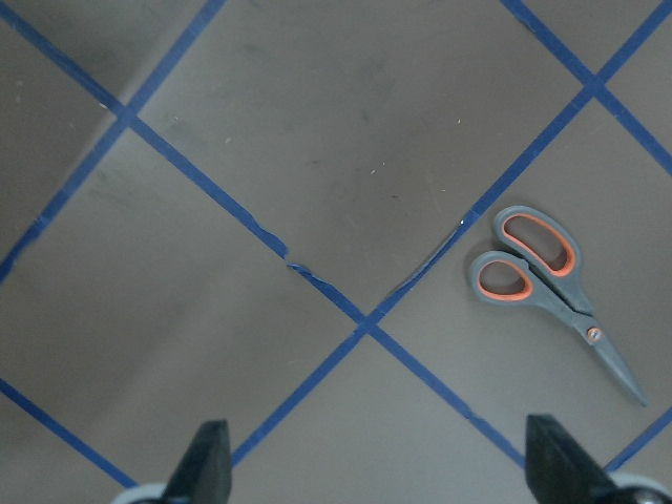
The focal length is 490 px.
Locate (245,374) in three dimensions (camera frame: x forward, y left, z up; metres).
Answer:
(0.390, 0.074, -0.096)

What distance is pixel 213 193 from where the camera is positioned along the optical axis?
363 mm

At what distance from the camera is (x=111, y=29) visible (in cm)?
34.1

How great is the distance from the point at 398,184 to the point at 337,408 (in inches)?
7.32

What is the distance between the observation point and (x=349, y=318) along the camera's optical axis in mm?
380

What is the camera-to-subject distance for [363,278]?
14.72 inches

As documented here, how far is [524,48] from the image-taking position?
34.1 centimetres

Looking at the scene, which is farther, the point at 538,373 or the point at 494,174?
the point at 538,373

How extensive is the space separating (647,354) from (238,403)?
328 millimetres

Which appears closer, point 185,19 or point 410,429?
point 185,19

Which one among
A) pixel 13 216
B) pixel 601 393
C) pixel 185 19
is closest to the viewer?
pixel 185 19

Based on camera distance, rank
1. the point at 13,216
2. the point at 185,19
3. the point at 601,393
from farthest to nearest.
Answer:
the point at 601,393 > the point at 13,216 > the point at 185,19

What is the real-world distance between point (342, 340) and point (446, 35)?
237 millimetres

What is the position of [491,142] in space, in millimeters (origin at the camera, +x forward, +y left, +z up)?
(354, -112, 81)

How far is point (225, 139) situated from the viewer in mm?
355

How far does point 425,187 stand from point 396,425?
194 millimetres

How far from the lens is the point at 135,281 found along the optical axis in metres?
0.376

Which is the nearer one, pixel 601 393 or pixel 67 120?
pixel 67 120

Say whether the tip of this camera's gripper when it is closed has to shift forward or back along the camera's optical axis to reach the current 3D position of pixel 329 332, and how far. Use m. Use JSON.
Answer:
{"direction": "forward", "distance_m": 0.222}

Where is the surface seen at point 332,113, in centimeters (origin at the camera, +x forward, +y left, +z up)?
(35.1, 0.4, 10.1)

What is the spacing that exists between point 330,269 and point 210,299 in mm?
96

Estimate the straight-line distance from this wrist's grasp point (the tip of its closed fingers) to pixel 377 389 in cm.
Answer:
23.7

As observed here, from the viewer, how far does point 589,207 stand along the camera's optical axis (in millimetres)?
362

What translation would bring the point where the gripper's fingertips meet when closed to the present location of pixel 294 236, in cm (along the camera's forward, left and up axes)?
(20.8, 4.5, 7.1)

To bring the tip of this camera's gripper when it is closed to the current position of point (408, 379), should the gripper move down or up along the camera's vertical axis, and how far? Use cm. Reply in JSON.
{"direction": "down", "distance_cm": 4.3}

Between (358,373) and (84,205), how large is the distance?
0.807ft

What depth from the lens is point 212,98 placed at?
350 millimetres
